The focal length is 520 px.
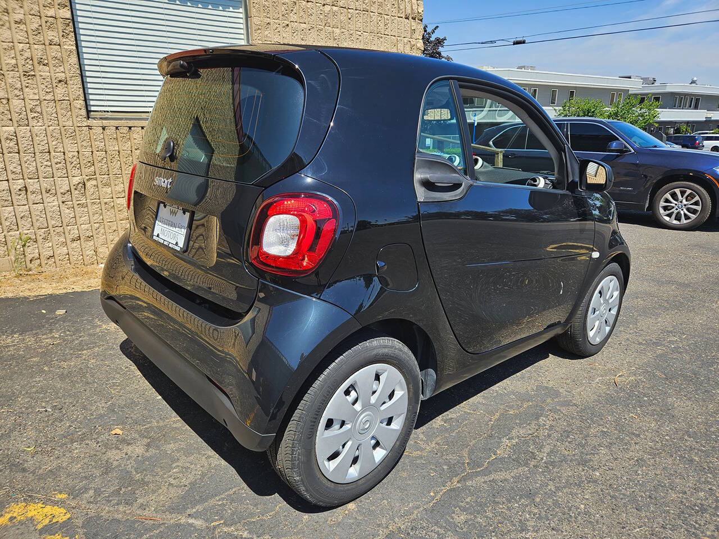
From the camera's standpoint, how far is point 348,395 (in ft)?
6.88

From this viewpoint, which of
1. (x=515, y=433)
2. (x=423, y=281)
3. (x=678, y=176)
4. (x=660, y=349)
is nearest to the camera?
(x=423, y=281)

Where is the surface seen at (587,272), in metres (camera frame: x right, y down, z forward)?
(1.49, 0.02, 3.38)

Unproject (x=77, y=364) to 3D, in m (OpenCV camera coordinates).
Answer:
(-1.82, 0.61, 3.34)

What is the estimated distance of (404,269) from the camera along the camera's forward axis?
2.17m

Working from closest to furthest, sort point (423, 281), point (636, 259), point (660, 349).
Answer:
1. point (423, 281)
2. point (660, 349)
3. point (636, 259)

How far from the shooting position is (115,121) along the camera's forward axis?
209 inches

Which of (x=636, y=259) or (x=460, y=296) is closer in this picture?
(x=460, y=296)

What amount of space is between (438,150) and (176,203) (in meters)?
1.23

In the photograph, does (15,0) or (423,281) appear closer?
(423,281)

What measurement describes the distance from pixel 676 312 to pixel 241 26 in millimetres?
5538

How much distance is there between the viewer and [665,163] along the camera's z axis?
8719mm

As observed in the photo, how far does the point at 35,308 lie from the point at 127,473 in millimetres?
2533

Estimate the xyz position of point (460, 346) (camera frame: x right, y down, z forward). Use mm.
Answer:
(499, 382, 2561)

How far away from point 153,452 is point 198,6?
16.6 ft

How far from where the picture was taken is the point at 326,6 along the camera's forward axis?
20.9 ft

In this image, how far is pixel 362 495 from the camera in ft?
7.51

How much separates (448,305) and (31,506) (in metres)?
1.97

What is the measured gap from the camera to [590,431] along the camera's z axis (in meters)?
2.85

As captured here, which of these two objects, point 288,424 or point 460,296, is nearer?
point 288,424

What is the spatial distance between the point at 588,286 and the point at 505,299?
1005mm

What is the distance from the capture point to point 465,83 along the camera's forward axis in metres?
2.59

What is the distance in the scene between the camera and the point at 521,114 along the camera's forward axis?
3.00m
